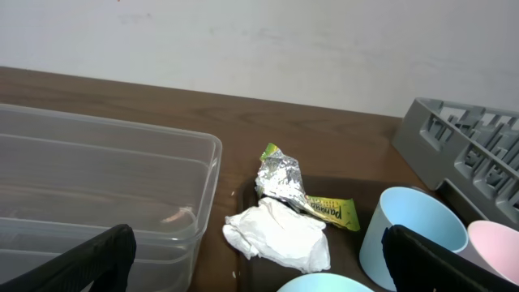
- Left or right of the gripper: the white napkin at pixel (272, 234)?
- I'd say right.
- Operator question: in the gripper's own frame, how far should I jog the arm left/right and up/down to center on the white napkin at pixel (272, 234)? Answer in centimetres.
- To center the white napkin at pixel (272, 234) on the tool axis, the gripper moves 1.2 centimetres right and 13.1 centimetres down.
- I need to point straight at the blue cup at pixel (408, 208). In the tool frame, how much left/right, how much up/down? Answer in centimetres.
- The sideways and vertical offset from the gripper's axis to the blue cup at pixel (408, 208) is 15.4 centimetres right and 10.6 centimetres down.
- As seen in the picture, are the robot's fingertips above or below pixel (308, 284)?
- The robot's fingertips appear above pixel (308, 284) in the picture.
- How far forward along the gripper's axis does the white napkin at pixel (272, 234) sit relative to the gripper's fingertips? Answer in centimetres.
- The white napkin at pixel (272, 234) is 13.6 centimetres ahead.
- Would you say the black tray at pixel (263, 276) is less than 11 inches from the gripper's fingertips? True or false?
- True.
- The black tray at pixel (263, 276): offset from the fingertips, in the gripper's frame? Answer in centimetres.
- The hand-frame displacement from the fingertips to the black tray at pixel (263, 276) is 0.3 centimetres right, 15.4 centimetres down and 10.3 centimetres forward.
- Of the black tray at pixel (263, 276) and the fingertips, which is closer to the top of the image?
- The fingertips are closer to the top edge than the black tray at pixel (263, 276).
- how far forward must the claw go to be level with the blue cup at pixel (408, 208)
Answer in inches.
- Around 5.8 inches to go.
